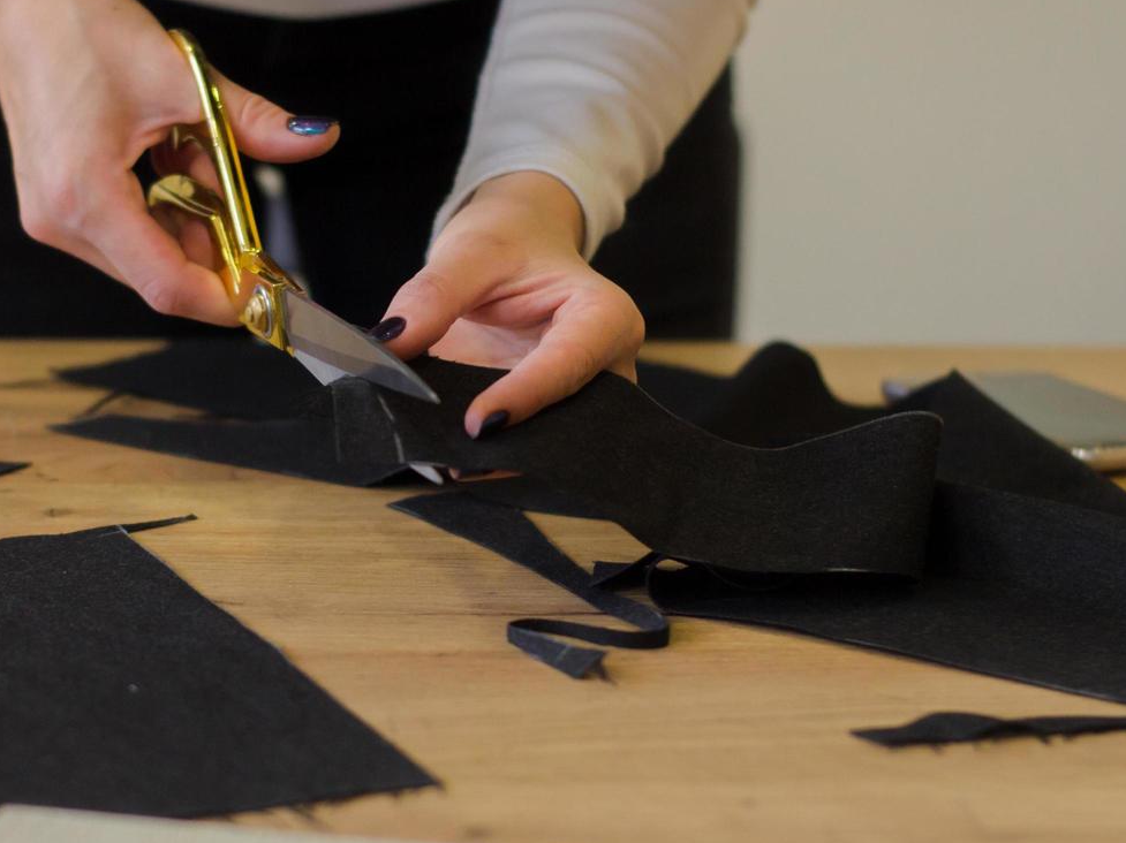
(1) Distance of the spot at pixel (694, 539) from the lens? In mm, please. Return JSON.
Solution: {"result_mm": 730}
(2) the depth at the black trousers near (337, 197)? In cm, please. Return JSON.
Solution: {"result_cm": 117.3}
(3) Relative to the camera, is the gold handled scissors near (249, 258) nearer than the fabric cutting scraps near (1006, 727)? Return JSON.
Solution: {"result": false}
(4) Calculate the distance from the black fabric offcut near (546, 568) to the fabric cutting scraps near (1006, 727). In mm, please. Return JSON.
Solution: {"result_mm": 168}
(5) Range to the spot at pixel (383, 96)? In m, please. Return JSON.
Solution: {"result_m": 1.139}
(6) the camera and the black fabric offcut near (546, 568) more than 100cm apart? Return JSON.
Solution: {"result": false}
